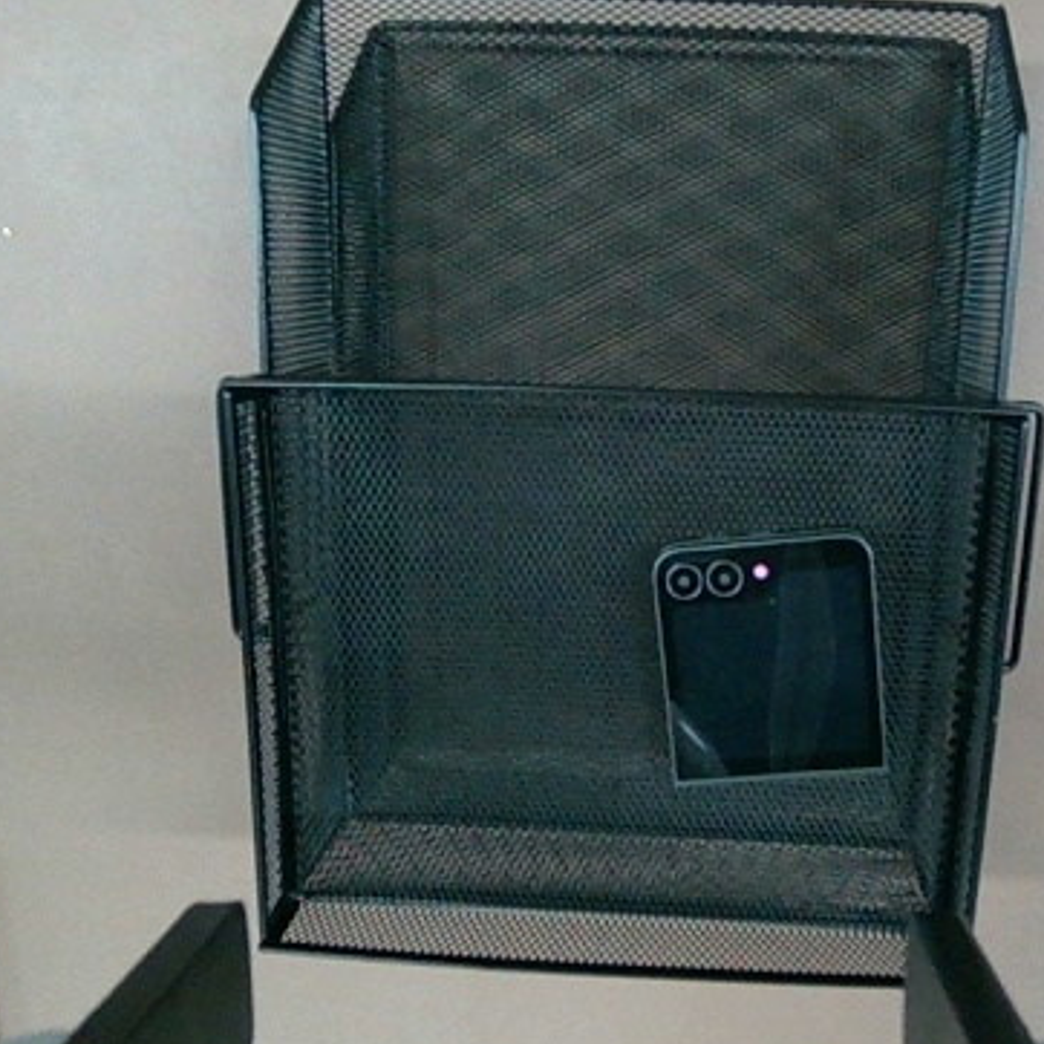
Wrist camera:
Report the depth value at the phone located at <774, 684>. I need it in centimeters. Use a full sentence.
The phone located at <774, 684> lies at roughly 37.5 centimeters from the camera.

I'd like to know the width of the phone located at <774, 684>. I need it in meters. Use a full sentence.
The breadth of the phone located at <774, 684> is about 0.071 meters.

